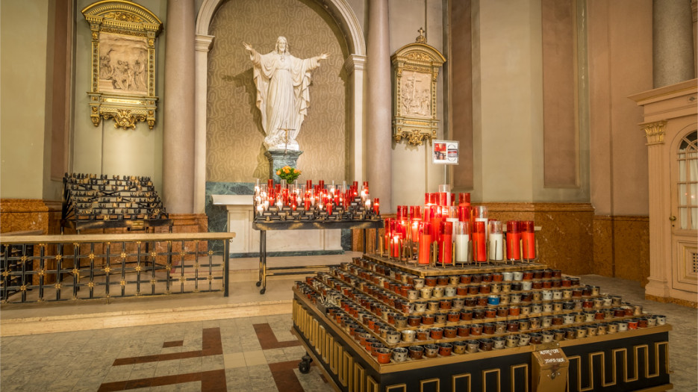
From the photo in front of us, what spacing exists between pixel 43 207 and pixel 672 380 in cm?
645

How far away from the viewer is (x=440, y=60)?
314 inches

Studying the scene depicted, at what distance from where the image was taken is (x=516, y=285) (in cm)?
235

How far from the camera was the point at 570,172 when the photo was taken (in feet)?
22.0

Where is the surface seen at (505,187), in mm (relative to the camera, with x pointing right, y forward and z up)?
(2666, 6730, 140)

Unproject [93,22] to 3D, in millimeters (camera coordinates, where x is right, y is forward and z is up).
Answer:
(-4004, 6207, 2728)

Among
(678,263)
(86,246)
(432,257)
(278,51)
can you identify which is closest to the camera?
(432,257)

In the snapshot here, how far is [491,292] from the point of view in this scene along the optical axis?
2301 mm

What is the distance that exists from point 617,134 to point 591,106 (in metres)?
0.72

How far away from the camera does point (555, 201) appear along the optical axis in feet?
21.5

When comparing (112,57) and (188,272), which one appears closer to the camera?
(188,272)

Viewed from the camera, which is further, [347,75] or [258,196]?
[347,75]

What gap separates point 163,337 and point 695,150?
594cm

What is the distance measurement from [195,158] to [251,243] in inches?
68.8

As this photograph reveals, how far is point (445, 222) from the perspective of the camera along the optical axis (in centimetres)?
246

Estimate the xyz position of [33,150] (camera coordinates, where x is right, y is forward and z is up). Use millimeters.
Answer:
(-3909, 4910, 565)

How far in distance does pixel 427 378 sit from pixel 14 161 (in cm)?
542

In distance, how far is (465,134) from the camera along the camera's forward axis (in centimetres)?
757

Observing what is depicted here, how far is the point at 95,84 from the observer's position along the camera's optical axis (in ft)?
20.5

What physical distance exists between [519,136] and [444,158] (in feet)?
5.94

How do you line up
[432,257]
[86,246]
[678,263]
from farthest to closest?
[86,246] → [678,263] → [432,257]

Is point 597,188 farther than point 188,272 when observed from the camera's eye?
Yes

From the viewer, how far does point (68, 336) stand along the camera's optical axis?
354 cm
